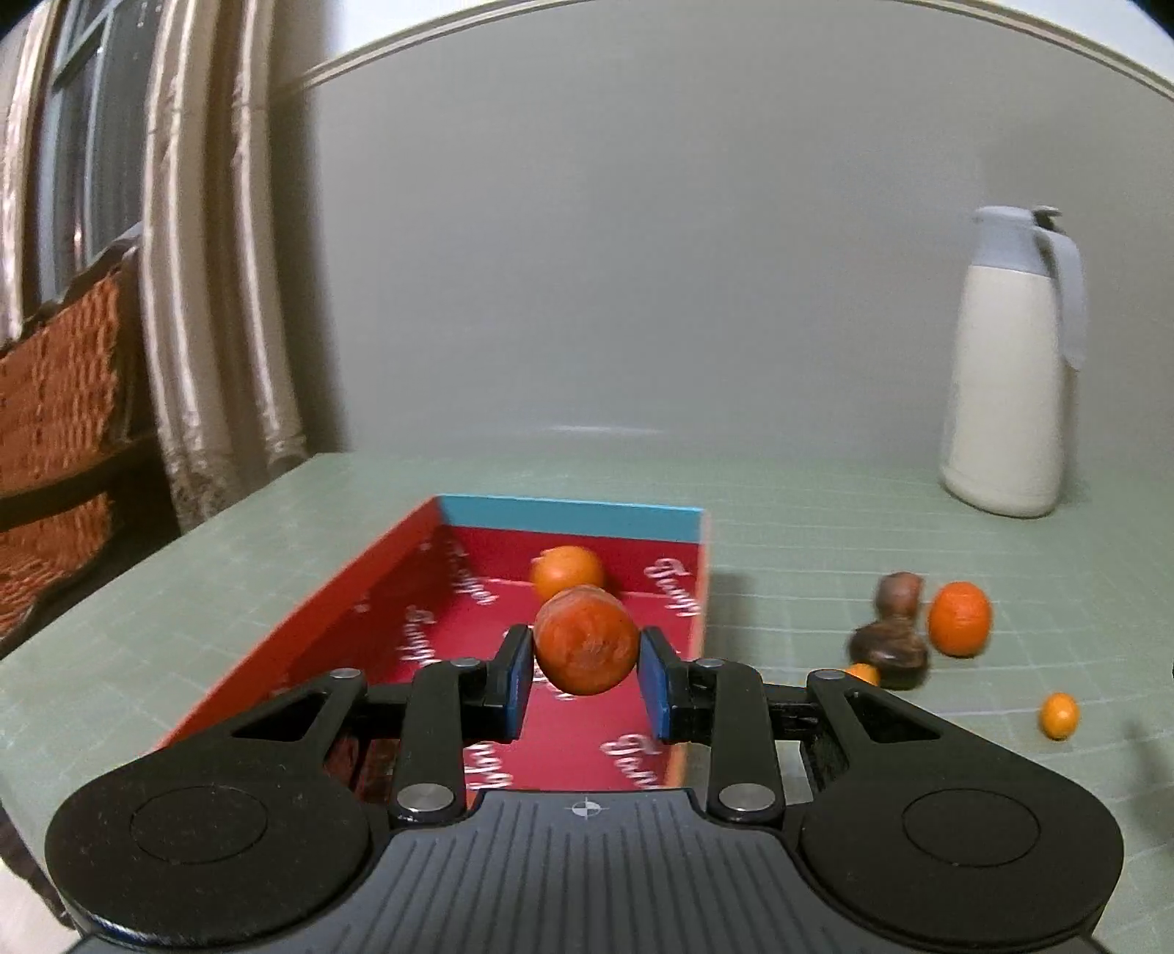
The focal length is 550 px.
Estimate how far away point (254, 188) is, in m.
0.512
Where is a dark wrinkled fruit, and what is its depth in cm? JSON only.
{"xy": [886, 643], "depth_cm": 22.6}
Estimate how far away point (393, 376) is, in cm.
64.0
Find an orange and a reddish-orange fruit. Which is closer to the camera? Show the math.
Orange: pixel (960, 614), depth ≈ 22.9 cm
Reddish-orange fruit: pixel (564, 568), depth ≈ 29.3 cm
Comparison: 22.9 < 29.3
Closer to the camera: orange
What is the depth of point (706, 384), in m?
0.541
